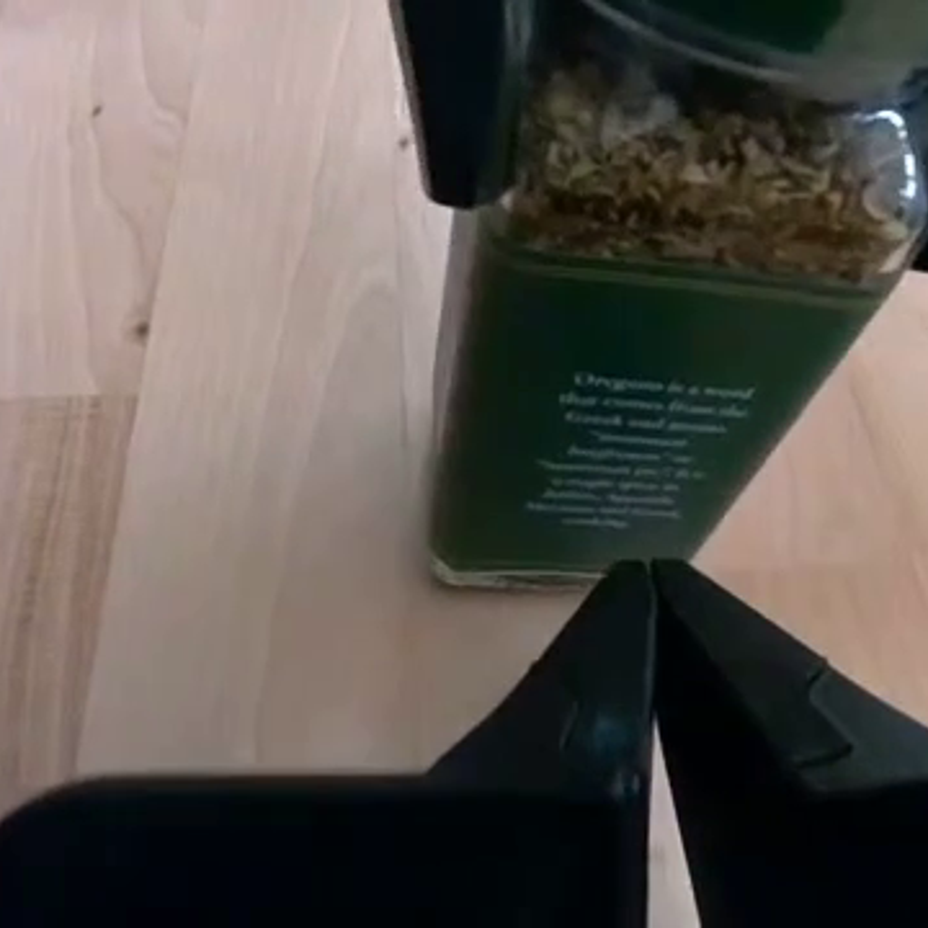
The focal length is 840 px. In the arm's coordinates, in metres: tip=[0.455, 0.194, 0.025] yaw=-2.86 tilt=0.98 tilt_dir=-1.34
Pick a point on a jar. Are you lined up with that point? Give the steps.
Jar: pixel (586, 558)
Where the gripper would land if it went straight down: (605, 691)
Error right in the picture ≈ -0.005 m
Error up in the picture ≈ 0.010 m
Picture right, in the arm's axes = (cos(yaw), sin(yaw)) = (cos(-2.86), sin(-2.86)) = (-0.961, -0.278)
Picture up, in the arm's axes = (-sin(yaw), cos(yaw)) = (0.278, -0.961)
Move = error right * picture right + error up * picture up = -0.005 * (-0.961, -0.278) + 0.010 * (0.278, -0.961) = (0.008, -0.008) m
New position = tip + move = (0.455, 0.194) + (0.008, -0.008) = (0.463, 0.186) m
Distance to move = sqrt(0.008^2 + (-0.008)^2) = 0.011 m
Lined up (within 0.02 m)? 0.011 < 0.02, so yes
